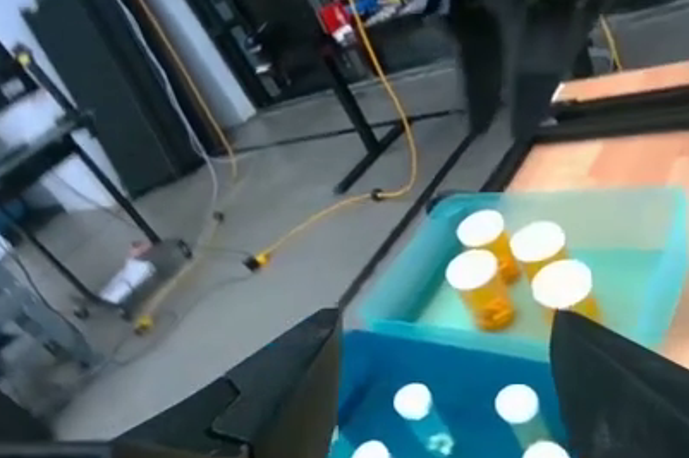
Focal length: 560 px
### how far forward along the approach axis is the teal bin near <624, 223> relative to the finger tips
around 388 mm

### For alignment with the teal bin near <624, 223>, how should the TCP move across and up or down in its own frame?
right by 194 mm, down by 98 mm

